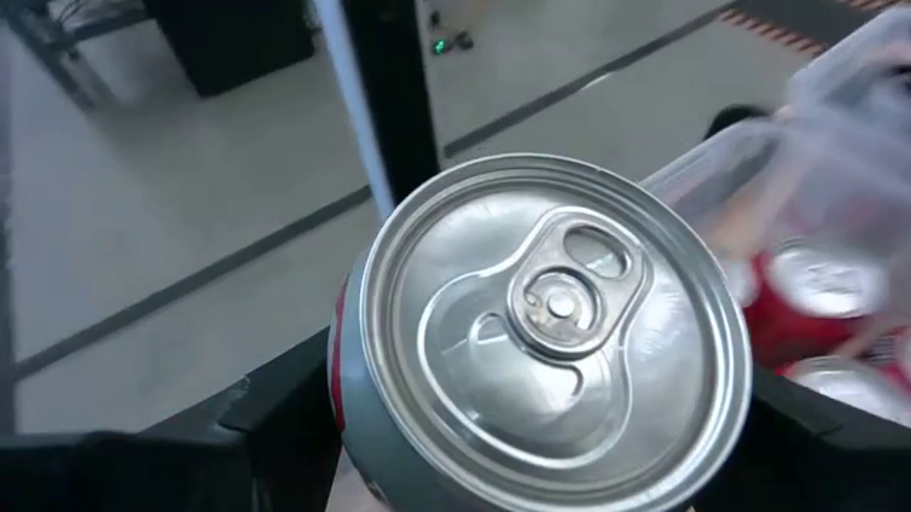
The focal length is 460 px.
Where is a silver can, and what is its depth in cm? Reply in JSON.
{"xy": [543, 377], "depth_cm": 6.8}
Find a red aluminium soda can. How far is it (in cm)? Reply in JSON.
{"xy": [823, 282], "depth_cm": 25.7}
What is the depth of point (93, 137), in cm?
206.6
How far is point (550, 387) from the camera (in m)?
0.068
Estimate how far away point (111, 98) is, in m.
2.234
